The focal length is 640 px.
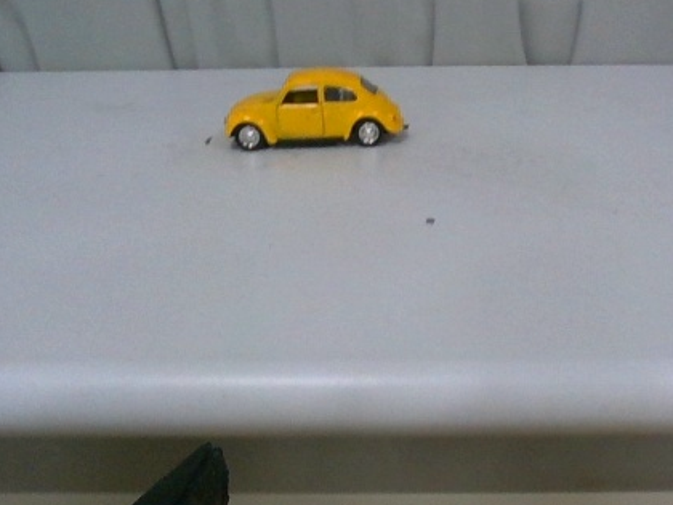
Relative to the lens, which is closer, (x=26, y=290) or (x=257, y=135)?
(x=26, y=290)

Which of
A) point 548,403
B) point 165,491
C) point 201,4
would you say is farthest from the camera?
point 201,4

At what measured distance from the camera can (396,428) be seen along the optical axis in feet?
0.756

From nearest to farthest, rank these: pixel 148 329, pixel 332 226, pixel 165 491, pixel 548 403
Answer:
pixel 165 491
pixel 548 403
pixel 148 329
pixel 332 226

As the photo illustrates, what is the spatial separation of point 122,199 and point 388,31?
29.2 centimetres

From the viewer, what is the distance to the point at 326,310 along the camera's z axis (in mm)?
279

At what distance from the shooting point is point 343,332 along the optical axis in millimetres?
263

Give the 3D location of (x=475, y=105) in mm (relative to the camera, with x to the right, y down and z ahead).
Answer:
(116, -122, 533)

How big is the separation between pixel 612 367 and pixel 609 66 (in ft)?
1.505

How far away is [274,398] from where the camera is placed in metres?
0.237

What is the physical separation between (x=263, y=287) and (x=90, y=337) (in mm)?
76

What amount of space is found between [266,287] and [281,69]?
14.65 inches

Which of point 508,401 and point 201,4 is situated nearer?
point 508,401

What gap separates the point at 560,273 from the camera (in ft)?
0.961

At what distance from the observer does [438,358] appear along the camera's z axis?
24.3cm

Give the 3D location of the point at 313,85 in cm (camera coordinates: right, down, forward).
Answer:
(-1.5, -11.4, 45.2)

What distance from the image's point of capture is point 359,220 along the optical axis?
0.356m

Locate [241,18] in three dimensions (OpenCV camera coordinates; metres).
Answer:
(-0.082, -0.204, 0.588)

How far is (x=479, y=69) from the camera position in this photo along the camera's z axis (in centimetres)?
61.3

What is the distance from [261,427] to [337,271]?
0.311 ft

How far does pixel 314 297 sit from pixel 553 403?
11.6 centimetres

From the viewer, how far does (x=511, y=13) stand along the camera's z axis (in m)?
0.553

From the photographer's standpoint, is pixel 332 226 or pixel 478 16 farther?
pixel 478 16
